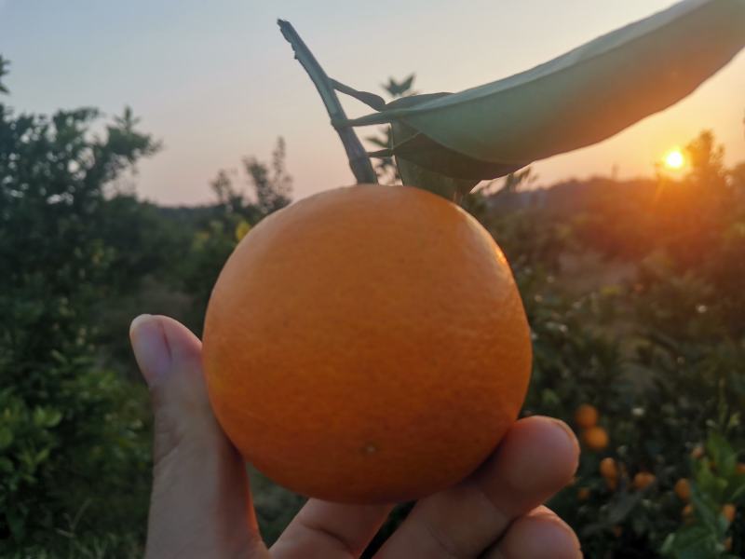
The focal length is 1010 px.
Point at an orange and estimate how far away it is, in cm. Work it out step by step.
Pixel: (368, 344)
Endpoints: (209, 380), (524, 313)
Size in the image = sqrt((524 - 209)^2 + (380 - 313)^2) = 322 px
Real size: about 7.1 cm
Depth = focal length * real size / size in the image = 1010 * 7.1 / 322 = 22.3 cm
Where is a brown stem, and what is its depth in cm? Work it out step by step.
Pixel: (331, 105)
Endpoints: (282, 20), (372, 182)
Size in the image = sqrt((372 - 282)^2 + (182 - 20)^2) = 185 px
Real size: about 4.4 cm
Depth = focal length * real size / size in the image = 1010 * 4.4 / 185 = 24.0 cm
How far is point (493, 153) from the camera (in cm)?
23.3
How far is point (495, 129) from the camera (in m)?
0.230
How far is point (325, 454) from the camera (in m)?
0.222
